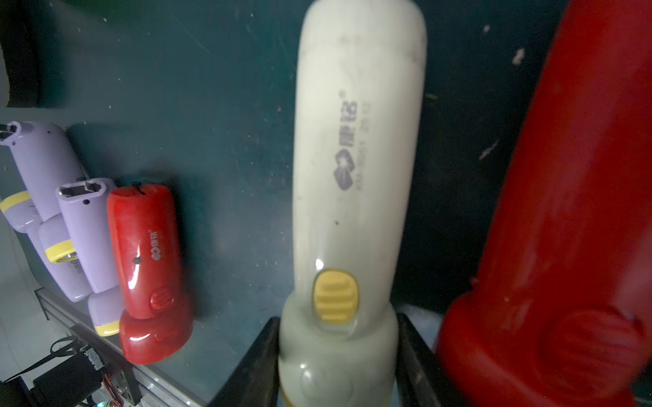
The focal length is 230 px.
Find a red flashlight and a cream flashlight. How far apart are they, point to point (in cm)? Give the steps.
Red flashlight: at (564, 247), depth: about 4.9 cm
Cream flashlight: at (356, 158), depth: about 5.8 cm
Difference in the image plane: about 4.8 cm
Depth difference = 5.8 - 4.9 = 0.9 cm
Distance = sqrt(difference in the image plane^2 + depth difference^2) = sqrt(4.8^2 + 0.9^2) = 4.9 cm
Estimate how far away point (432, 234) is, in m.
0.095
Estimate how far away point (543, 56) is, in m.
0.068
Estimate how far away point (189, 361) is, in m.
0.241
